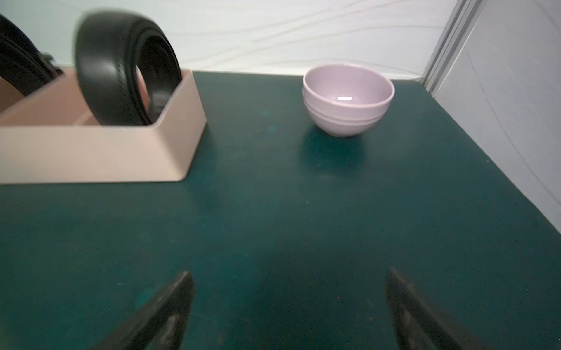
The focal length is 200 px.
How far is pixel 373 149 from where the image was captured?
0.29 meters

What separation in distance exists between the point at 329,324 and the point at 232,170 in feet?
0.59

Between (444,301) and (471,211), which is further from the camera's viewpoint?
(471,211)

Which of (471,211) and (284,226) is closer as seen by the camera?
(284,226)

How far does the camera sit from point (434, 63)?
16.01 inches

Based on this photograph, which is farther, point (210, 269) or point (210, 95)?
point (210, 95)

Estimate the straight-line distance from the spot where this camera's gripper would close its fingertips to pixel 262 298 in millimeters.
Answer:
80

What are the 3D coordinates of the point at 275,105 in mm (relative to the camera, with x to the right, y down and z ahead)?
(-12, -115, 356)

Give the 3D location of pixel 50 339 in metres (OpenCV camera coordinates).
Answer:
(-0.162, 0.109, 0.138)

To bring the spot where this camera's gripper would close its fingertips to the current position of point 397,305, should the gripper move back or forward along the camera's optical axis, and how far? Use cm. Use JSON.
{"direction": "back", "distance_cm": 1.7}

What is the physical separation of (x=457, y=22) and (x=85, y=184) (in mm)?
627

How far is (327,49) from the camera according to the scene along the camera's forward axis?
1.340 feet

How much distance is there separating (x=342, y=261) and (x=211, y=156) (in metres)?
0.20

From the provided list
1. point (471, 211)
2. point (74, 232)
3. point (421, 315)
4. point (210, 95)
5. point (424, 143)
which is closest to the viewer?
point (421, 315)

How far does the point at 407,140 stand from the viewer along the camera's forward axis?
31.0cm

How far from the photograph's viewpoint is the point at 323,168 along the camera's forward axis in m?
0.26

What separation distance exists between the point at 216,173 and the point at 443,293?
0.25 meters

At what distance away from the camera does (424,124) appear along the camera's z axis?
346 millimetres

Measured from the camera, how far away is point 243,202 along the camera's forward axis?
0.22m

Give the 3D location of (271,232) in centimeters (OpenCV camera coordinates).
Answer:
(-1.0, 5.5, 19.8)

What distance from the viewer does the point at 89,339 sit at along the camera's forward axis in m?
0.14

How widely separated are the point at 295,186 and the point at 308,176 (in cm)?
2.3

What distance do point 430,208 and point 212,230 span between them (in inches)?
9.61

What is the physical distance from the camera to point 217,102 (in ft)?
1.16

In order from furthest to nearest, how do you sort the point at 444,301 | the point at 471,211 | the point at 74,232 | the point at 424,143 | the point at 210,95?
the point at 210,95, the point at 424,143, the point at 471,211, the point at 74,232, the point at 444,301

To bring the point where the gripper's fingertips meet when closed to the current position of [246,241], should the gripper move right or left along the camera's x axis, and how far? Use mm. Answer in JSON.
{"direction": "left", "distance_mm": 35}

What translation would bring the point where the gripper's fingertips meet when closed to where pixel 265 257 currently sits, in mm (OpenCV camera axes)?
(-16, 22, 86)
